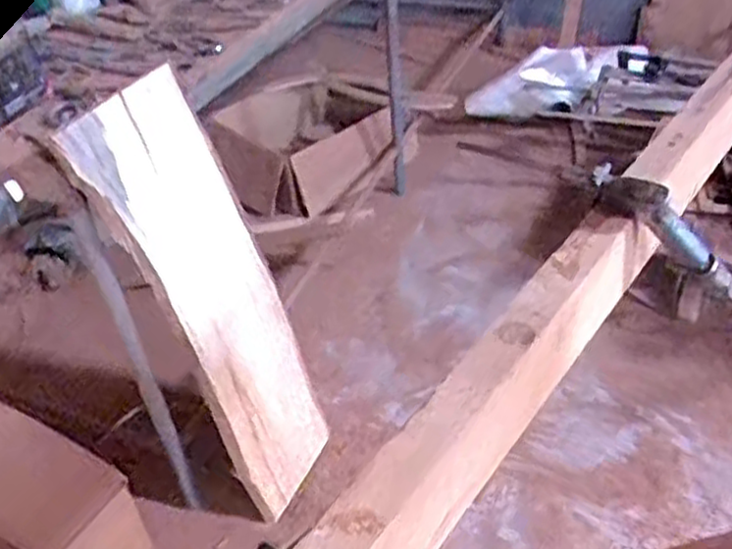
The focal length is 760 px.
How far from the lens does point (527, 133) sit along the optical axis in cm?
223.9

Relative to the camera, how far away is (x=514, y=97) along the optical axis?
87.06 inches

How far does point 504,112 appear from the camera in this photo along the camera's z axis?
2226mm

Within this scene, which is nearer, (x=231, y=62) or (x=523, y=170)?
(x=231, y=62)

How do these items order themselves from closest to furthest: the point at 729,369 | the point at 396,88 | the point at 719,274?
1. the point at 719,274
2. the point at 729,369
3. the point at 396,88

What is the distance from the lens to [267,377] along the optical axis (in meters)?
1.396

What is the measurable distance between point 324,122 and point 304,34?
11.96 inches

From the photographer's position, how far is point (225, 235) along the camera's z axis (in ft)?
4.231

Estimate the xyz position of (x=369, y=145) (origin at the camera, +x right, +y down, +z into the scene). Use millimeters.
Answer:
(10, -371, 2191)

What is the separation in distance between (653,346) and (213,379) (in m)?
0.998

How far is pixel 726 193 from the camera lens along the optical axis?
1612 millimetres

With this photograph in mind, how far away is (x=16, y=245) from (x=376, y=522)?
1.796 m

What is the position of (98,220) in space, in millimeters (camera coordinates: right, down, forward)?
(-378, -77, 1077)

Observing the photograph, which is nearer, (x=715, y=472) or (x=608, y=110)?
(x=715, y=472)

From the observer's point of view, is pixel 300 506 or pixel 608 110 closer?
pixel 300 506

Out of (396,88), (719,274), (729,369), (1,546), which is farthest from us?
(396,88)

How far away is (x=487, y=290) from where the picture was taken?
73.71 inches

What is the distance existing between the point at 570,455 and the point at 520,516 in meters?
0.180

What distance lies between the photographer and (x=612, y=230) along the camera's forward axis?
55.4cm

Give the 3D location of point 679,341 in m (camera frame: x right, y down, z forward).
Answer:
(0.699, 0.150, 1.696)

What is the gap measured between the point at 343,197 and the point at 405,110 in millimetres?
300

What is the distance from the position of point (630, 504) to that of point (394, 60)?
125.4 cm

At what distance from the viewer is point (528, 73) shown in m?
2.175
